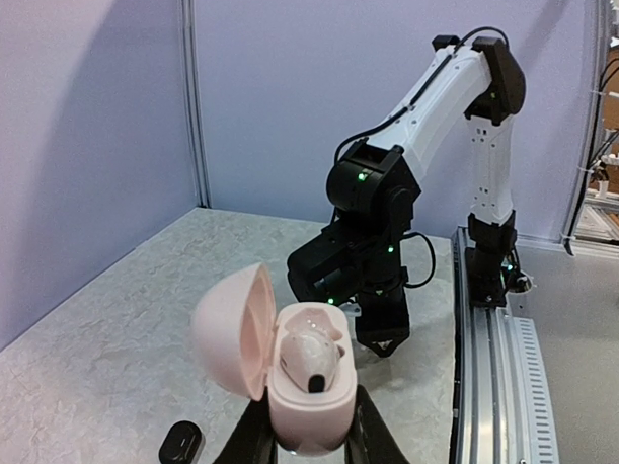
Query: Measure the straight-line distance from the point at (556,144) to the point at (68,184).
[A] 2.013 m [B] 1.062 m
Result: B
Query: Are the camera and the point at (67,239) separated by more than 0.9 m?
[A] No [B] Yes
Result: A
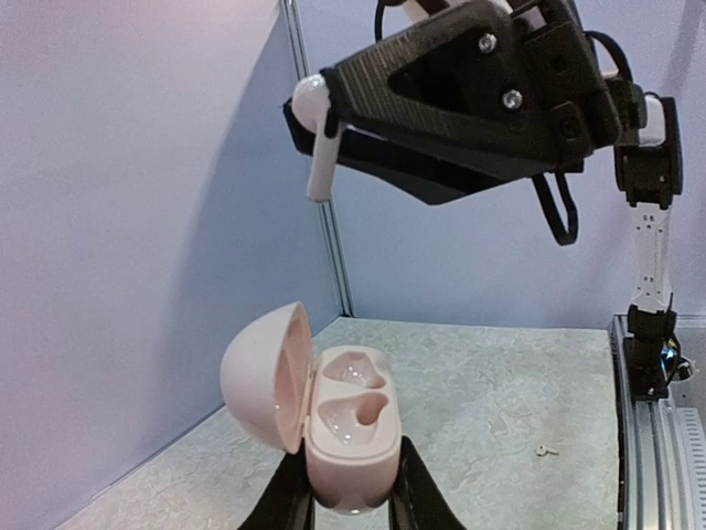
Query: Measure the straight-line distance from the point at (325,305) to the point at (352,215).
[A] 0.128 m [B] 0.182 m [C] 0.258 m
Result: C
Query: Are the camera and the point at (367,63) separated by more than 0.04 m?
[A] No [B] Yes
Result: B
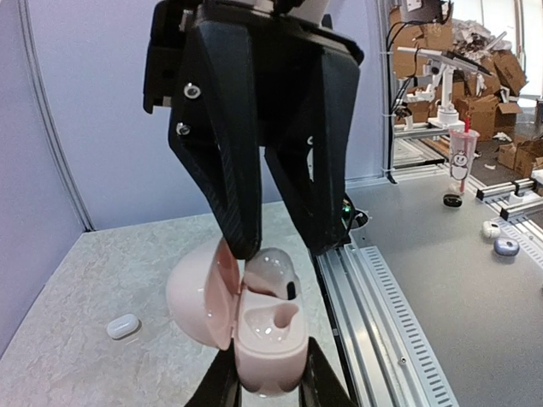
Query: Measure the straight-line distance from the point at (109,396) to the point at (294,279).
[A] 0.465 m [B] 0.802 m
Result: A
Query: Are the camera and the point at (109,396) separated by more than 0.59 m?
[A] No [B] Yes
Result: A
